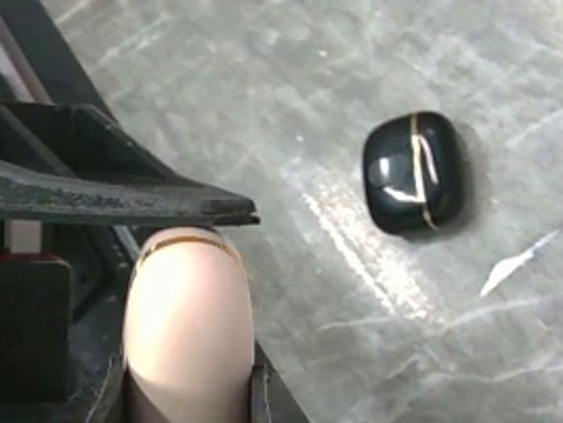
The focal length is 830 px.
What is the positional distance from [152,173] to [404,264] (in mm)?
214

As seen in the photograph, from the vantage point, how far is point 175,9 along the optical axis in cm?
49.5

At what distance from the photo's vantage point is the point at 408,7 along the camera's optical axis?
410mm

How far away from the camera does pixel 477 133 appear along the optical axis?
37.6 cm

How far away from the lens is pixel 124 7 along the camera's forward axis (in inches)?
20.44

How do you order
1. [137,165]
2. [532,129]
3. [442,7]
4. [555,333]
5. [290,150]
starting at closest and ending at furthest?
[137,165]
[555,333]
[532,129]
[442,7]
[290,150]

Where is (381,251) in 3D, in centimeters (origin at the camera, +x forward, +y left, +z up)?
(38.9, -4.6, -1.9)

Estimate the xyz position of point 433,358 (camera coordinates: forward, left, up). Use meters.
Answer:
(0.364, -0.066, -0.065)

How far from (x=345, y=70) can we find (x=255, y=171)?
0.07 metres

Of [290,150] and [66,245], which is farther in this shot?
[66,245]

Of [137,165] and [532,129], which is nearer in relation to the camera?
[137,165]

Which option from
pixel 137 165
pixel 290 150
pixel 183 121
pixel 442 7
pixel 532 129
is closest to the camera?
pixel 137 165

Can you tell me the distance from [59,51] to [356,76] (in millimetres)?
231

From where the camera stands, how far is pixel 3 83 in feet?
1.86

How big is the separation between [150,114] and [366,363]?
0.667 feet

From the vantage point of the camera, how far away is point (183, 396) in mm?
134

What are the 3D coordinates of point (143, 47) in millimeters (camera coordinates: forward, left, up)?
(504, 84, 98)

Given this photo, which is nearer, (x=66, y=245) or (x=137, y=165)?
(x=137, y=165)

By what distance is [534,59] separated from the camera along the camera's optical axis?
0.37m

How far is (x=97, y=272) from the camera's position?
47.3 centimetres

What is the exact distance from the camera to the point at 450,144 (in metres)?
0.36

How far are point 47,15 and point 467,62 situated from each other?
0.31 meters

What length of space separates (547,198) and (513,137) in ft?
0.10
